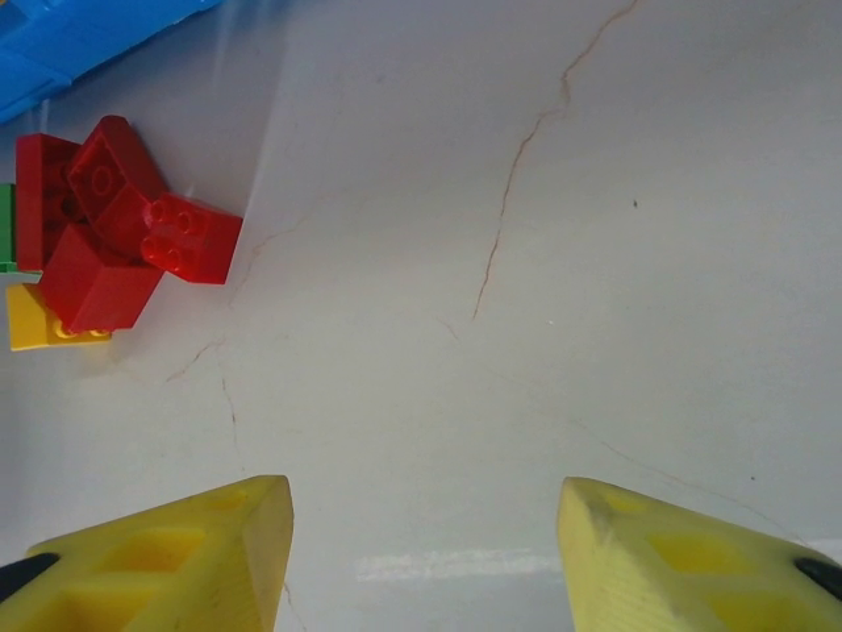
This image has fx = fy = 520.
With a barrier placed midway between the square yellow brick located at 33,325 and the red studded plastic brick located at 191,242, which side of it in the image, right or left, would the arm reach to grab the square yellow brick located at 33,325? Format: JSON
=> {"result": "left"}
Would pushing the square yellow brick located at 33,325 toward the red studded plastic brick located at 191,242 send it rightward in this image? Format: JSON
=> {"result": "yes"}
